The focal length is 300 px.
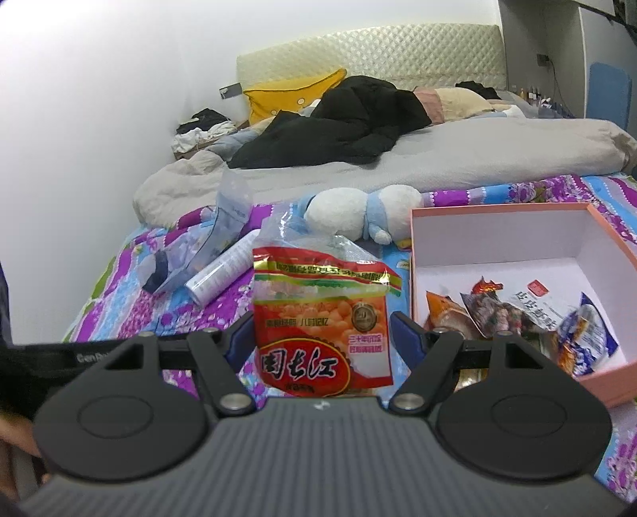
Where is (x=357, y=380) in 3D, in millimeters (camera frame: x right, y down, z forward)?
(14, 56, 113)

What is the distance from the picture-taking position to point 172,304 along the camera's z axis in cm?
52.1

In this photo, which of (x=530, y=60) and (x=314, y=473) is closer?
(x=314, y=473)

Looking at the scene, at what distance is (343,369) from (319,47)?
1.956 metres

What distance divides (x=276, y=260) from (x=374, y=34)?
1929 mm

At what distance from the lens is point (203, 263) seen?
1.775ft

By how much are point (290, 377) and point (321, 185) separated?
655mm

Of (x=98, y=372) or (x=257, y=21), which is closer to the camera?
(x=98, y=372)

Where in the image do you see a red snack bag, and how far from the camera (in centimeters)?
(322, 330), 12.0 centimeters

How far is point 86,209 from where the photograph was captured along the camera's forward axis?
1.006 metres

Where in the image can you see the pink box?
[613,381]

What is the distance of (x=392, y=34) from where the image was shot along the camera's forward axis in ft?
4.819

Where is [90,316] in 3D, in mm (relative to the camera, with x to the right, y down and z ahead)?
(-568, 173, 543)

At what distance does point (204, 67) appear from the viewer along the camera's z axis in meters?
1.743

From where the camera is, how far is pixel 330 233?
52.9cm

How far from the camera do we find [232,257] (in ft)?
1.830

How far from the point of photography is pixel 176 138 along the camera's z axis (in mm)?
1689

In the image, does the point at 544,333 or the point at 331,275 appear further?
the point at 544,333

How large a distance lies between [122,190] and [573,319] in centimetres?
171.4
